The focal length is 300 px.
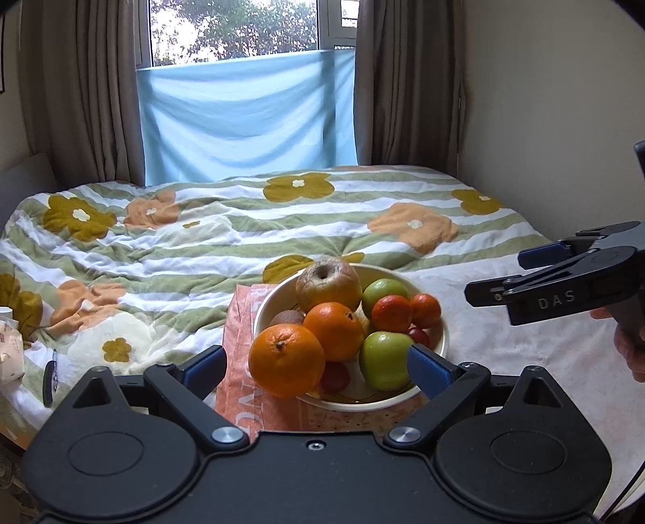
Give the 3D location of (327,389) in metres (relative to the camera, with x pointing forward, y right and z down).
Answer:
(0.256, 0.010, 0.097)

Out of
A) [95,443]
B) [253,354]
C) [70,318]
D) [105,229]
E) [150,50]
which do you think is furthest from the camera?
[150,50]

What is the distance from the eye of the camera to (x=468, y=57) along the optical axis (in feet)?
3.382

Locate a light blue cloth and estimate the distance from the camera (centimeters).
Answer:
[245,120], 132.4 centimeters

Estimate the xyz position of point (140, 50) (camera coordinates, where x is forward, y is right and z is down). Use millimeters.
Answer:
(946, -859, -1124)

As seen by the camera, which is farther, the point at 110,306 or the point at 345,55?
the point at 345,55

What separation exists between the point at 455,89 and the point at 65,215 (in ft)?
5.876

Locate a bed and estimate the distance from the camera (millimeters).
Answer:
(202, 249), 822 millimeters

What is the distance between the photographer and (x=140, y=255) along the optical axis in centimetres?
82.0

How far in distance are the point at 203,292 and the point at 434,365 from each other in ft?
2.172

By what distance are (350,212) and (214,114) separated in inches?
36.09

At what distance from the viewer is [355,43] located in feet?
3.491

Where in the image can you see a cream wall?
[557,100]

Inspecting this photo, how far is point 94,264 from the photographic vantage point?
2.452 feet

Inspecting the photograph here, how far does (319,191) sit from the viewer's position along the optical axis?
3.456 feet

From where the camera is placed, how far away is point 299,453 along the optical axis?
2.27 inches

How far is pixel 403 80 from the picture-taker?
3.867ft

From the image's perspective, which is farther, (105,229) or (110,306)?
(105,229)

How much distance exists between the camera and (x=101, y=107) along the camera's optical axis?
3.045 ft

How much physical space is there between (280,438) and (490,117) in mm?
1513

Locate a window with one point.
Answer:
(242,28)
